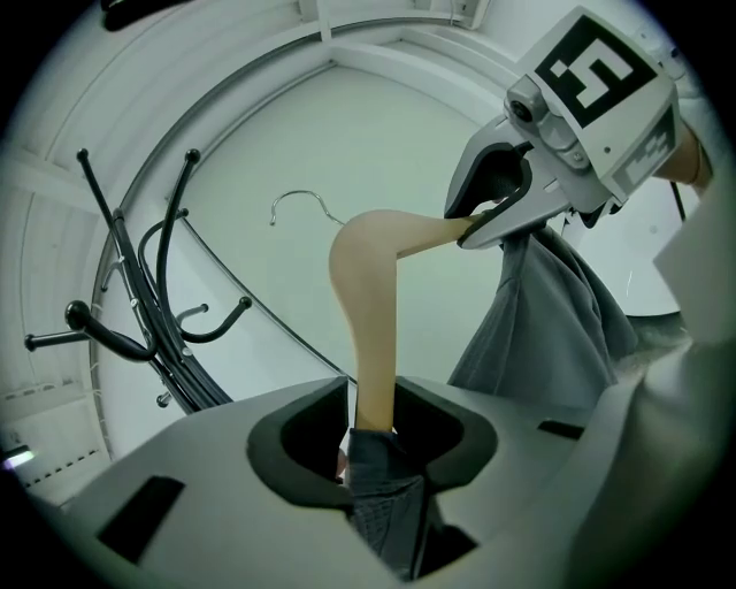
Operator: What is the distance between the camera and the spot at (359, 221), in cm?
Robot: around 11.7 cm
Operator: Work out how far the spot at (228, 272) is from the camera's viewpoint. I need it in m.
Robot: around 0.654 m
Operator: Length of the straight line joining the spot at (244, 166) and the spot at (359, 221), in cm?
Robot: around 107.6 cm
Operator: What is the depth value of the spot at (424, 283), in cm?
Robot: around 64.9 cm
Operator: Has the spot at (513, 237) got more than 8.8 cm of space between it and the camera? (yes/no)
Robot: yes
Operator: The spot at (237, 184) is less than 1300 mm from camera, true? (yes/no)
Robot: yes
